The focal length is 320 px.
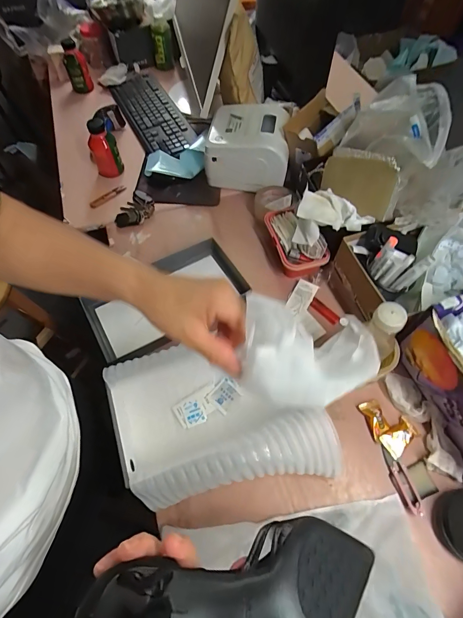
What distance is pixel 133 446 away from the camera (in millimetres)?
505

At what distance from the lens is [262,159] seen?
699 mm

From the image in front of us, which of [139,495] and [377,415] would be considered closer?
[139,495]

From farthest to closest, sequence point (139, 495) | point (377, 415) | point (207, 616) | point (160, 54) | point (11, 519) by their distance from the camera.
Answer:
point (160, 54), point (377, 415), point (139, 495), point (11, 519), point (207, 616)

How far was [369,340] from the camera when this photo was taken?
458 millimetres

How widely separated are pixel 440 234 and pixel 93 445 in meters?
0.70

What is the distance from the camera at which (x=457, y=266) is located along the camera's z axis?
59.7 cm

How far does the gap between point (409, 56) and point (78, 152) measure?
209.2 cm

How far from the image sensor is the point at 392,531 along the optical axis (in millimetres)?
449

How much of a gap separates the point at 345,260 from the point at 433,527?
446 mm

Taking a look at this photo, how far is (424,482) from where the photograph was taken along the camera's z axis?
1.635ft

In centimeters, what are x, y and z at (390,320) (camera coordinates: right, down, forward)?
(21.5, 1.5, 43.7)

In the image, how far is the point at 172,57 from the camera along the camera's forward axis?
1017 mm

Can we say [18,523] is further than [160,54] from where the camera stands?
No

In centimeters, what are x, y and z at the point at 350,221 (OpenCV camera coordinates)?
(22.5, -16.6, 61.4)

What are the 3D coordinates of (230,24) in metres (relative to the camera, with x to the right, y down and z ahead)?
(-0.002, -0.552, 0.629)

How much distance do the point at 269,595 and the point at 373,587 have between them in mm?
253

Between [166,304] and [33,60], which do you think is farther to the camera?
[33,60]

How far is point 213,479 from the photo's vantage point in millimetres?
424

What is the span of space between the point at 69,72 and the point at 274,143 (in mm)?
720

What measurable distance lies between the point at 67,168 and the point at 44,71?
0.34 m

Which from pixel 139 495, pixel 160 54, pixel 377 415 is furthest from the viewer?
pixel 160 54

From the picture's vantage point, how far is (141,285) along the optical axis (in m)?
0.30
